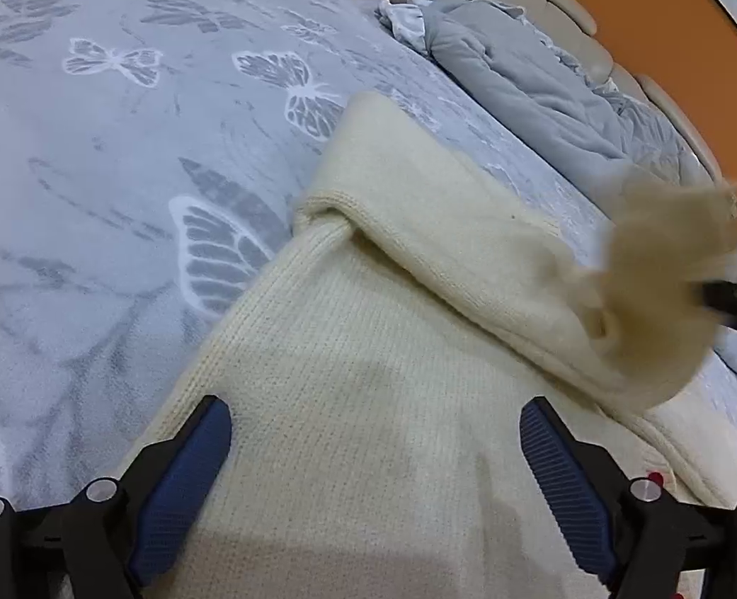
| the light blue cover near (x=19, y=163) / the cream knitted cardigan near (x=374, y=403) distance | 6.1 inches |
| depth reading for the grey duvet near (x=551, y=106) | 32.9 inches |
| the light blue cover near (x=19, y=163) z distance from camera | 4.5 inches |
| sensor-to-surface at (x=284, y=149) distance | 8.7 inches |
| distant one of the surface at (x=361, y=580), the cream knitted cardigan near (x=374, y=403) | The cream knitted cardigan near (x=374, y=403) |
| depth to the surface at (x=482, y=326) | 7.8 inches |
| the surface at (x=244, y=137) camera distance | 8.1 inches |
